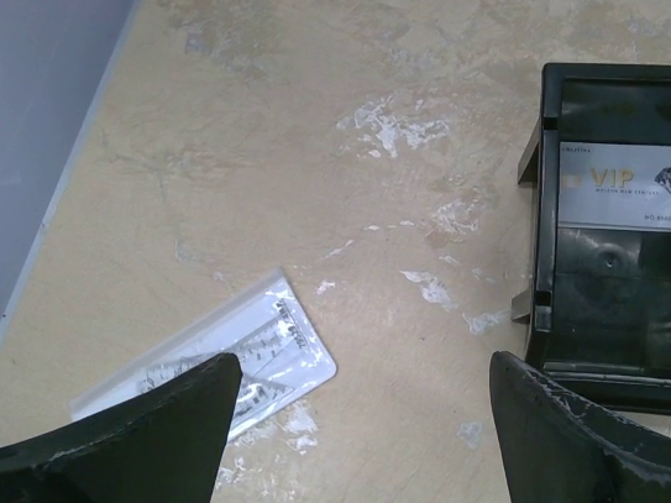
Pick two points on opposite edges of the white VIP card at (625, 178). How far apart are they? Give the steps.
Physical span: about 5.5 cm
Edge pixels: (624, 229), (627, 145)
Apparent span = sqrt((627 - 624)^2 + (229 - 145)^2) = 84 px
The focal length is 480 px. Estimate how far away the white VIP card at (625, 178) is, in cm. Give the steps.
Distance from the camera = focal length * physical span / apparent span = 480 * 5.5 / 84 = 31.4 cm
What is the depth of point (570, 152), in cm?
31.1
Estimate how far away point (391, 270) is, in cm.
32.2
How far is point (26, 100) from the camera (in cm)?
34.8
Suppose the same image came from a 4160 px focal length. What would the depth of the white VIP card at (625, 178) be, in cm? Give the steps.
Distance from the camera = focal length * physical span / apparent span = 4160 * 5.5 / 84 = 272.4 cm
